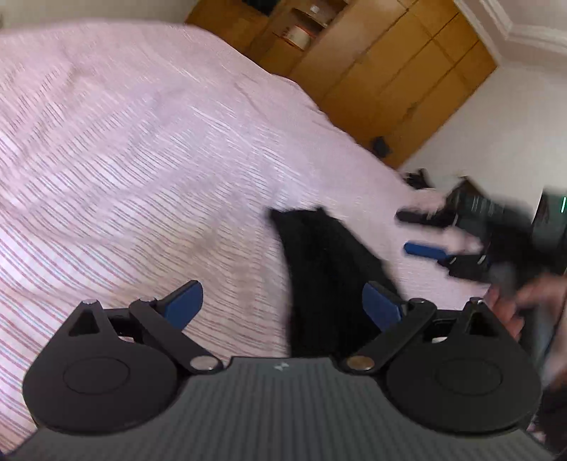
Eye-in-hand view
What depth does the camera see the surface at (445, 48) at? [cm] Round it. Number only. 206
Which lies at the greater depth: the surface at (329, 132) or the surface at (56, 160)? surface at (329, 132)
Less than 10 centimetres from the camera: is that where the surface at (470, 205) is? no
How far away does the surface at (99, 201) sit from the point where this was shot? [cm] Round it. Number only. 17
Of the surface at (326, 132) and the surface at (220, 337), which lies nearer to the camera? surface at (220, 337)
